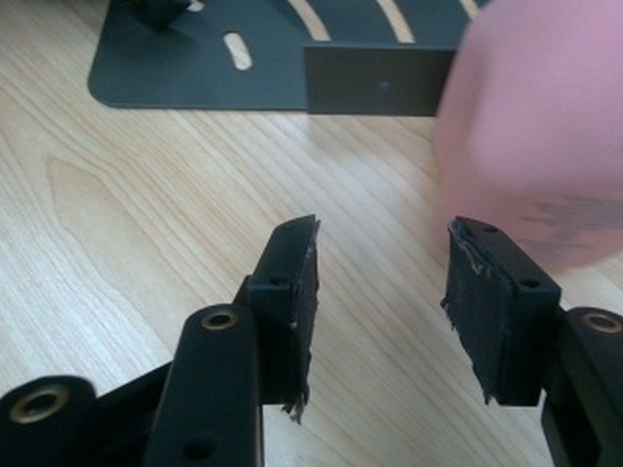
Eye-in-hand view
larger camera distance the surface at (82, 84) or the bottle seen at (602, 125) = The surface at (82, 84).
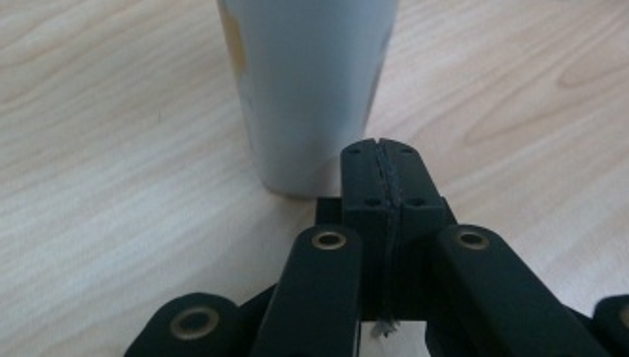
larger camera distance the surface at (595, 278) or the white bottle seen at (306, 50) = The surface at (595, 278).
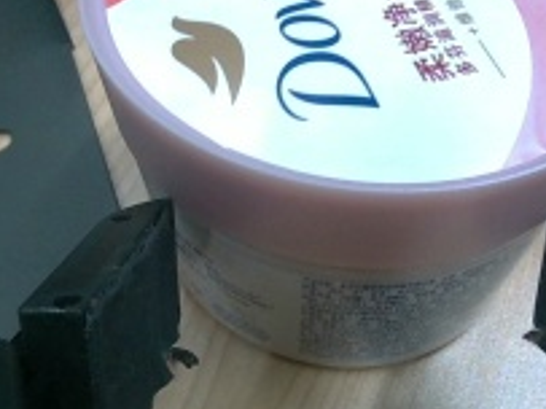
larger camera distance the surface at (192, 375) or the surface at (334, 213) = The surface at (192, 375).
